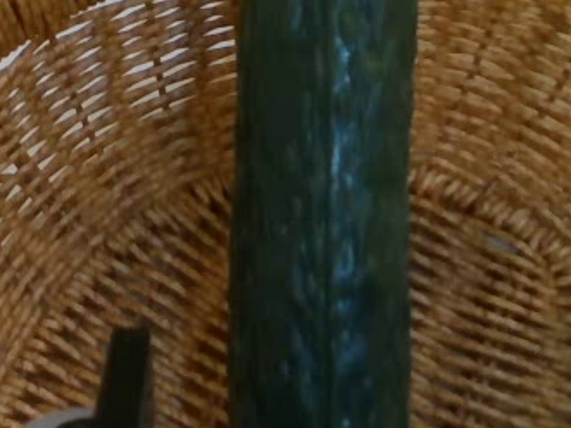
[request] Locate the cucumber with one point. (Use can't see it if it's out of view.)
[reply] column 326, row 176
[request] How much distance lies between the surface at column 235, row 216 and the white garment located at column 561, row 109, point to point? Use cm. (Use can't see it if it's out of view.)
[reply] can't see it
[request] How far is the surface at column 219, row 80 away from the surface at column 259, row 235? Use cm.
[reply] 8.4 cm
